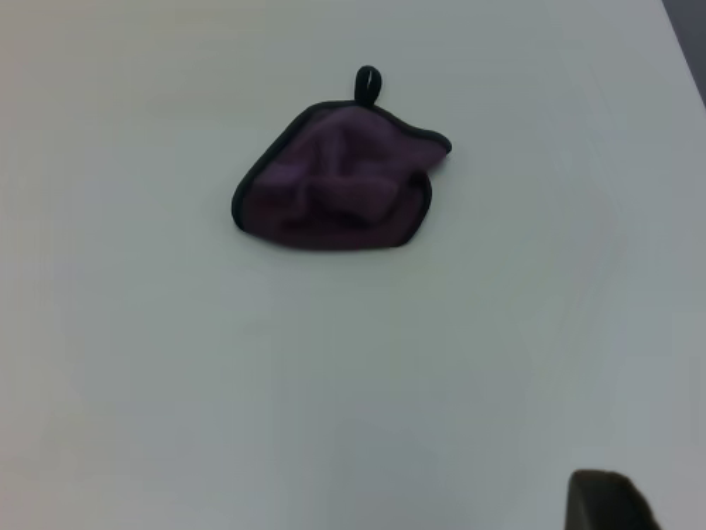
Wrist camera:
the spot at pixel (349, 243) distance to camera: 22.5 inches
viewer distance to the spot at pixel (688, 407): 20.8 inches
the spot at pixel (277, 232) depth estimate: 22.4 inches
